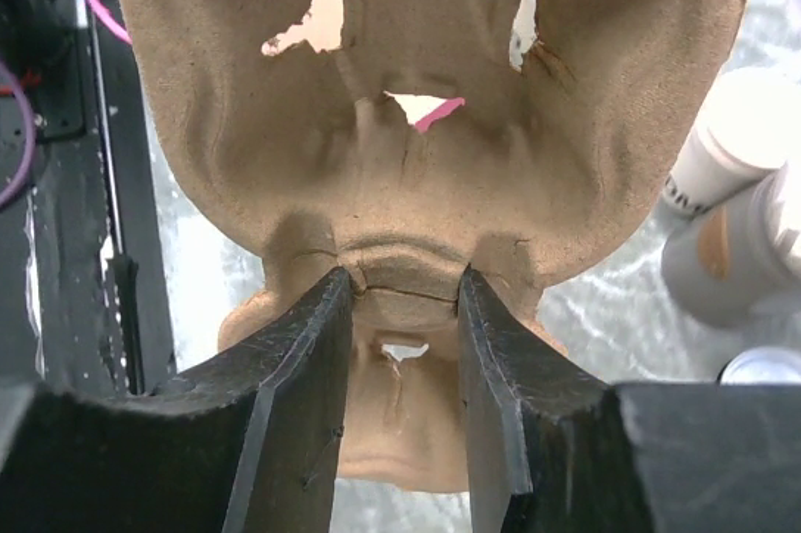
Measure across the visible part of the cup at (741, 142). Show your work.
Actual size: about 13.5 cm
Edges: (699, 214), (780, 76)
Size in the image = sqrt((780 - 699)^2 + (214 - 76)^2) = 160 px
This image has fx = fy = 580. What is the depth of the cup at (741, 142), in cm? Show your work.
Distance from the camera = focal length * actual size / size in the image = 580 * 13.5 / 160 = 48.9 cm
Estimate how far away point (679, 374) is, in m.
0.515
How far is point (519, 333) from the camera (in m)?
0.104
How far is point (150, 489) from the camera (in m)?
0.030
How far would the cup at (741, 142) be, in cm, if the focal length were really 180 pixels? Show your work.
Distance from the camera = focal length * actual size / size in the image = 180 * 13.5 / 160 = 15.2 cm
